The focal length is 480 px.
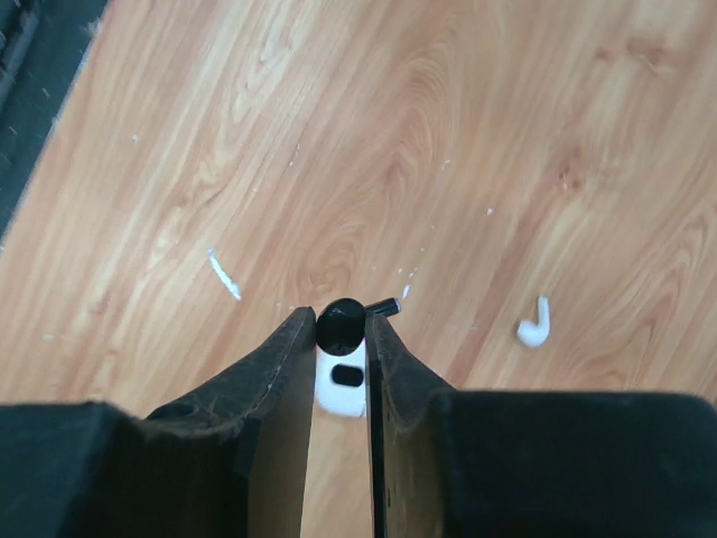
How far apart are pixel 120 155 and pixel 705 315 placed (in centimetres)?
38.0

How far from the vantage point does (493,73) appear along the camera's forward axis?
10.99 inches

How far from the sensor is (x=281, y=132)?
0.266 meters

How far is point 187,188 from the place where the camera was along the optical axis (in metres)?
0.263

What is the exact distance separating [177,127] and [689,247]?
32.7 centimetres

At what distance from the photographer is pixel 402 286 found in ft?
0.946

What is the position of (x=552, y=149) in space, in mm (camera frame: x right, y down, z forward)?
(118, -73, 291)

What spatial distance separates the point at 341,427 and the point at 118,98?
8.83 inches

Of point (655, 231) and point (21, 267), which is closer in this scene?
point (21, 267)

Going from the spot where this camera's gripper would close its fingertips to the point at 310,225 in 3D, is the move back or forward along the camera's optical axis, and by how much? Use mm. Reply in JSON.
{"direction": "forward", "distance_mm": 126}

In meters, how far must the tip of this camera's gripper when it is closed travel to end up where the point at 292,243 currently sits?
0.134

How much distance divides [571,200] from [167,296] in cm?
24.8

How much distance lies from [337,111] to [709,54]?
0.783 ft

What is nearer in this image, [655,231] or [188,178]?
[188,178]

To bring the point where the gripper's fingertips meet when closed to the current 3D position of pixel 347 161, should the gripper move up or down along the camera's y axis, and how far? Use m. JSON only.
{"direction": "up", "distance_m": 0.078}

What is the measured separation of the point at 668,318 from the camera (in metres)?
0.319

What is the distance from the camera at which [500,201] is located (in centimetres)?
29.0

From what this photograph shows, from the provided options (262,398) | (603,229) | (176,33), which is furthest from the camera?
(603,229)

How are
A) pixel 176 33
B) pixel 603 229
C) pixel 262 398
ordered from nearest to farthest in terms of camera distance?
pixel 262 398
pixel 176 33
pixel 603 229

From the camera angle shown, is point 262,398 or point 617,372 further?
point 617,372

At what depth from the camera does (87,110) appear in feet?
0.820

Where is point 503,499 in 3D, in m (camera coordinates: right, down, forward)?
(0.009, 0.014, 0.030)

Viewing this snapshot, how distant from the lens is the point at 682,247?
12.32 inches

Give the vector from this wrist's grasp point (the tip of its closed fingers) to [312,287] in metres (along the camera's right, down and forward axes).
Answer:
(-0.021, -0.006, 0.131)

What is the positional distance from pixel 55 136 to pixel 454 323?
9.66 inches

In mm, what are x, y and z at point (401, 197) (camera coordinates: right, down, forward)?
(25, -42, 281)

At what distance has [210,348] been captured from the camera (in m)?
0.276
